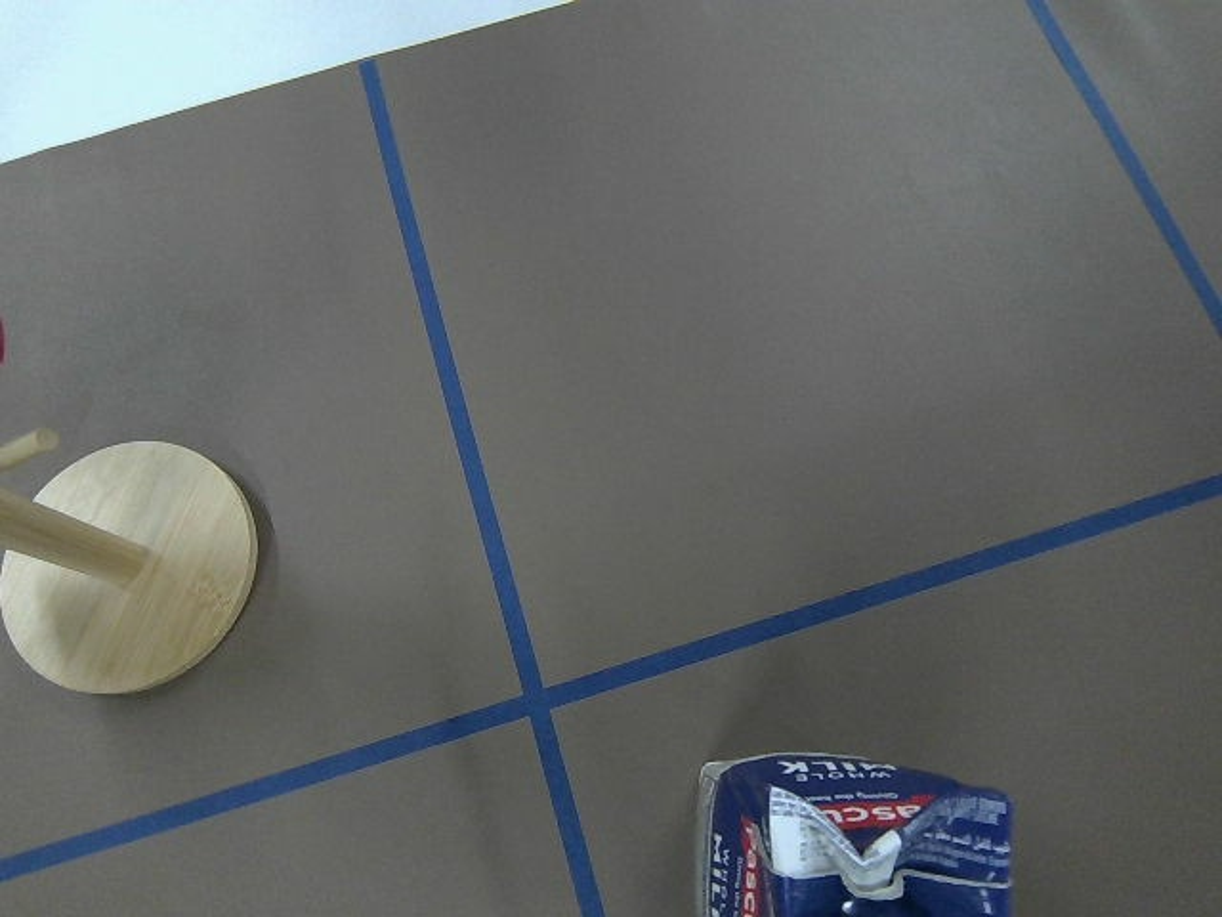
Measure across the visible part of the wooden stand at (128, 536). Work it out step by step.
True span ~ 12.5 cm
Edges: (128, 444), (128, 690)
Apparent span = 690 - 444 = 246 px
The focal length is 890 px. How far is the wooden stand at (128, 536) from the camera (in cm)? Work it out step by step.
Depth = focal length * true span / apparent span = 890 * 12.5 / 246 = 45.2 cm
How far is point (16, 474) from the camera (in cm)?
47.4
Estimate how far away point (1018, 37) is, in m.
0.532
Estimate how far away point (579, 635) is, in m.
0.435
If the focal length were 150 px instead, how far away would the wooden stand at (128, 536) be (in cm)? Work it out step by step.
Depth = focal length * true span / apparent span = 150 * 12.5 / 246 = 7.6 cm
